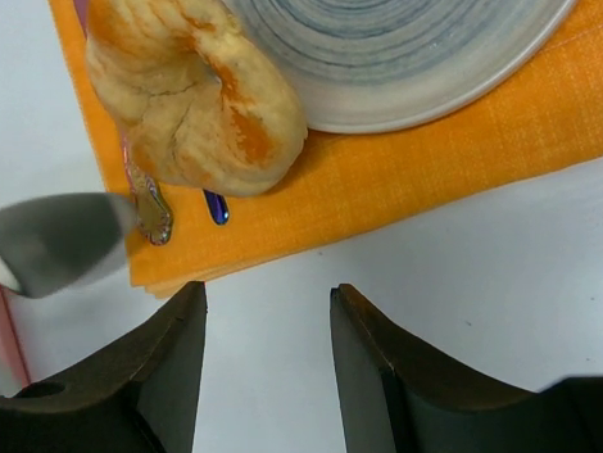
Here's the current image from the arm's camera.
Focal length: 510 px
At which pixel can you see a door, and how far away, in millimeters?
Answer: I can't see the door here.
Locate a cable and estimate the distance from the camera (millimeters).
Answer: I don't see any cable in this image.
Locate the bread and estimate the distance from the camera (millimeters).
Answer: [193, 77], 213 mm
